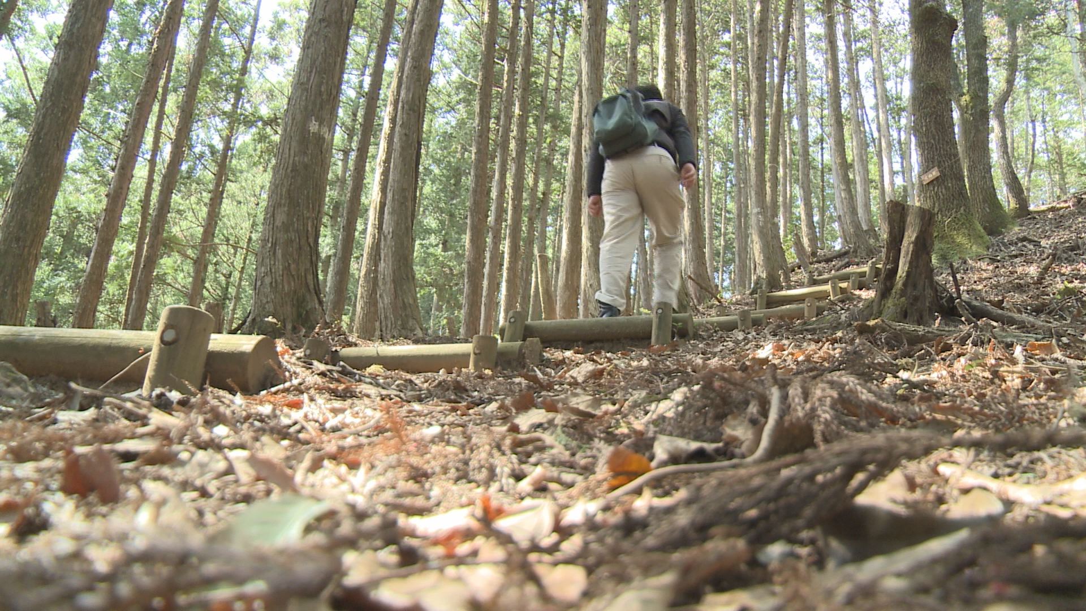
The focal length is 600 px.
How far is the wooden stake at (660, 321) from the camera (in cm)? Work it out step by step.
Opposite edges: (663, 302), (661, 346)
True size ≈ 31.0 cm
Size in pixels = √((663 - 661)² + (346 - 302)²) = 44 px
Depth = focal length × true size / size in pixels = 600 × 31.0 / 44 = 422.7 cm
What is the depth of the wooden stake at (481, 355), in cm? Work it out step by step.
Opposite edges: (480, 334), (480, 370)
True size ≈ 21.2 cm
Size in pixels = 370 - 334 = 36 px
Depth = focal length × true size / size in pixels = 600 × 21.2 / 36 = 353.3 cm
